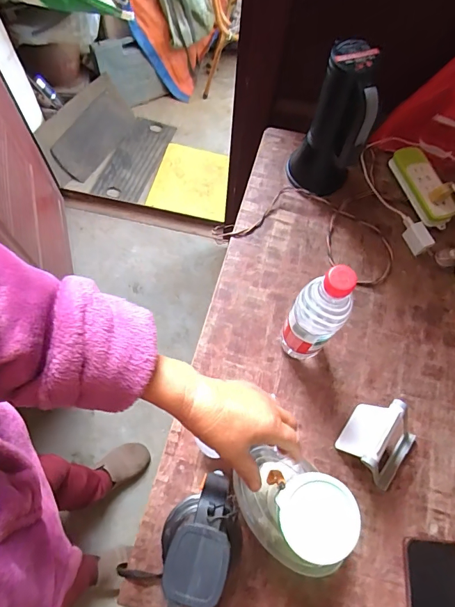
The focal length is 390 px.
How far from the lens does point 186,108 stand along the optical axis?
1559 mm

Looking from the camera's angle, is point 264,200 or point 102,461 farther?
point 102,461

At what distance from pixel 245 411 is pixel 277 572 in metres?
0.270

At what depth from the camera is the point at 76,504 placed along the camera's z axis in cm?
96.7

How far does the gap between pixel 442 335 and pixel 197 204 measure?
3.322ft

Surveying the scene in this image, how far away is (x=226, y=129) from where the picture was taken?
1.563 m

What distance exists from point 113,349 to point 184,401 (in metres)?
0.081

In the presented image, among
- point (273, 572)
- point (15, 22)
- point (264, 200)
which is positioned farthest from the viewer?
point (15, 22)

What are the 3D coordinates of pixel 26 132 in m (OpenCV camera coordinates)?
(-0.646, -0.550, 1.272)

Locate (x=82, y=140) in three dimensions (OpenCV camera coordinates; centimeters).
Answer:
(-51.7, -57.9, 140.9)

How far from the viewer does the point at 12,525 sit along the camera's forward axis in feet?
1.085

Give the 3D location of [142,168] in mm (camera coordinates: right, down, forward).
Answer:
(-310, -491, 1434)

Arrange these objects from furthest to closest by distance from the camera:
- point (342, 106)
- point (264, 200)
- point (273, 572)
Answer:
point (264, 200) > point (342, 106) > point (273, 572)

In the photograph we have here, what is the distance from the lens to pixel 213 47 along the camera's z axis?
1.475 m

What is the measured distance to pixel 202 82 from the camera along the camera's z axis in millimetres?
1541

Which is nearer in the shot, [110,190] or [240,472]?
[240,472]

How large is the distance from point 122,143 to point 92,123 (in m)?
0.115

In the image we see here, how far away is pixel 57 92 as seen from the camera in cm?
135.7

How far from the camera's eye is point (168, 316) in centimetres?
131.9

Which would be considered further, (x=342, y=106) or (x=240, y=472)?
(x=342, y=106)

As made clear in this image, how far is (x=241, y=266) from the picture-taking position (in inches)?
25.45

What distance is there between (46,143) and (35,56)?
257 mm

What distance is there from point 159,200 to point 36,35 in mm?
568
